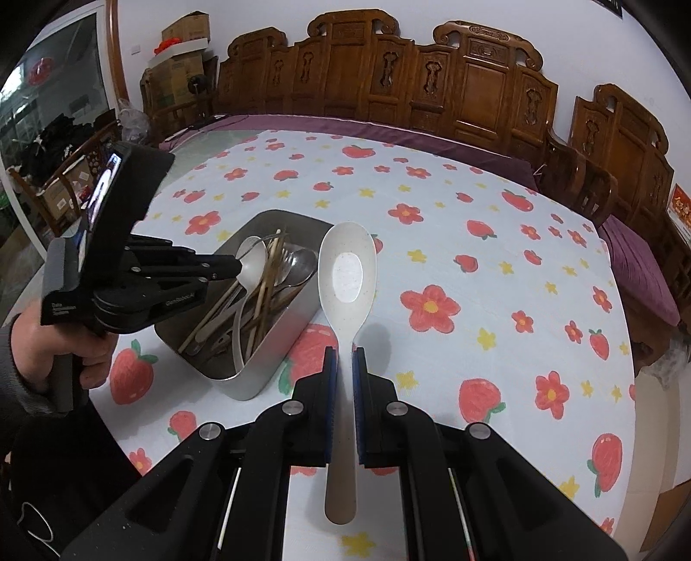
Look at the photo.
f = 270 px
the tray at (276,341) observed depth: 22.3 cm
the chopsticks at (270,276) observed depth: 28.5 cm
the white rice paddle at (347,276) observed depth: 14.3 cm
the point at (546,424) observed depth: 19.1 cm
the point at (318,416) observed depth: 7.9 cm
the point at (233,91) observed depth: 135.4 cm
